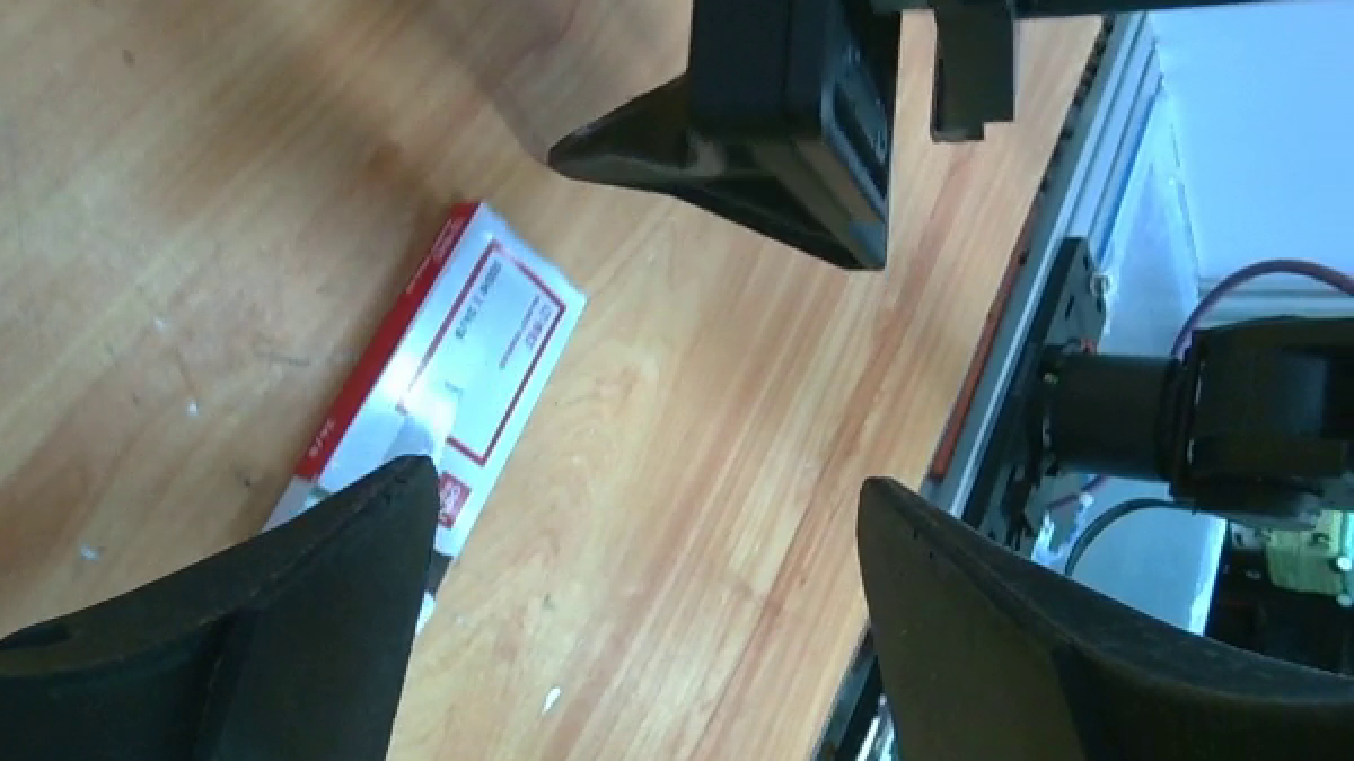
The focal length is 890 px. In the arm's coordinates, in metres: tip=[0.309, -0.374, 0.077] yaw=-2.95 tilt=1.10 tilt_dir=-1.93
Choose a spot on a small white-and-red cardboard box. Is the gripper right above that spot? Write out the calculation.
Small white-and-red cardboard box: pixel (447, 378)
Spot straight below the gripper: (456, 454)
Gap right in the image ~ -0.003 m
Gap up in the image ~ 0.016 m
Image right, in the arm's axes = (cos(yaw), sin(yaw)) = (cos(-2.95), sin(-2.95)) = (-0.982, -0.190)
Image up, in the arm's axes = (-sin(yaw), cos(yaw)) = (0.190, -0.982)
Move = gap right * image right + gap up * image up = -0.003 * (-0.982, -0.190) + 0.016 * (0.190, -0.982) = (0.006, -0.015) m
Target = tip + move = (0.309, -0.374) + (0.006, -0.015) = (0.315, -0.389) m
Length of the move = sqrt(0.006**2 + (-0.015)**2) = 0.016 m
Lined up (within 0.02 m)? 0.016 < 0.02, so yes
